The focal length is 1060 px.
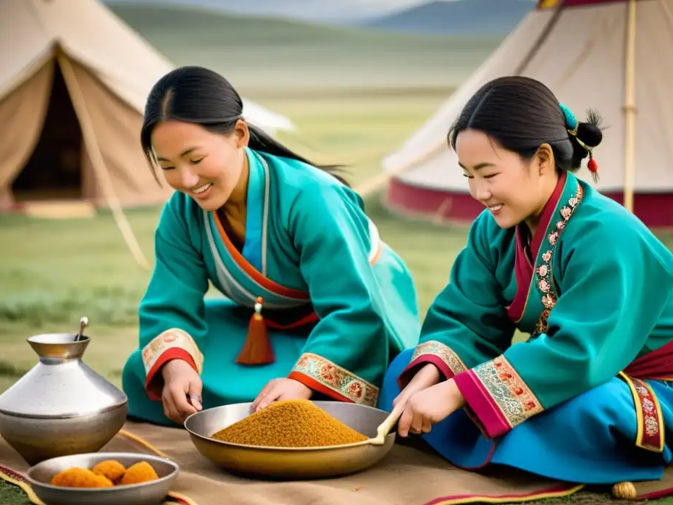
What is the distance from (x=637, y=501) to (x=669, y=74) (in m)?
5.26

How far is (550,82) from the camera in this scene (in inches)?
279

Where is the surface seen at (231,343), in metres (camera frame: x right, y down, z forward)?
(-0.29, 0.25, 2.92)

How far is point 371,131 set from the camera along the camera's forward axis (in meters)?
17.6

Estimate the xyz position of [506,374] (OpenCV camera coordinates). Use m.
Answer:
(0.36, 0.26, 2.23)

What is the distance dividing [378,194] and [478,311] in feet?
23.9

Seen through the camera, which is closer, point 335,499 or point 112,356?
point 335,499

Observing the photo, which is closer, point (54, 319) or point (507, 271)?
point (507, 271)

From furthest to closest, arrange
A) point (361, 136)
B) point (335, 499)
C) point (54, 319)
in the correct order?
point (361, 136) > point (54, 319) > point (335, 499)

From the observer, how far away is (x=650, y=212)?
678 centimetres

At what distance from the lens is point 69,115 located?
953 centimetres

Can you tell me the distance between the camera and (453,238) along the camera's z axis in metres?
6.99

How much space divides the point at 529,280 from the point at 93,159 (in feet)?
19.1

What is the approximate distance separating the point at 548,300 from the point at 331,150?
1242 cm

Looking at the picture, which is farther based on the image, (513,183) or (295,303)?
(295,303)

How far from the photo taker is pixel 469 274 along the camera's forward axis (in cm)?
257

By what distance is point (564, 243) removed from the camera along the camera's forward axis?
2.30 metres

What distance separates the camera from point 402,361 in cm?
267

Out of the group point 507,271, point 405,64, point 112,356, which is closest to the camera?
point 507,271

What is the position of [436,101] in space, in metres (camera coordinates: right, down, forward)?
(2.01, -3.05, 21.25)

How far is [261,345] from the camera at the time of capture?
9.28ft

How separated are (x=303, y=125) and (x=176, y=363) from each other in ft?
53.3

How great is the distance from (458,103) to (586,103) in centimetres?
144
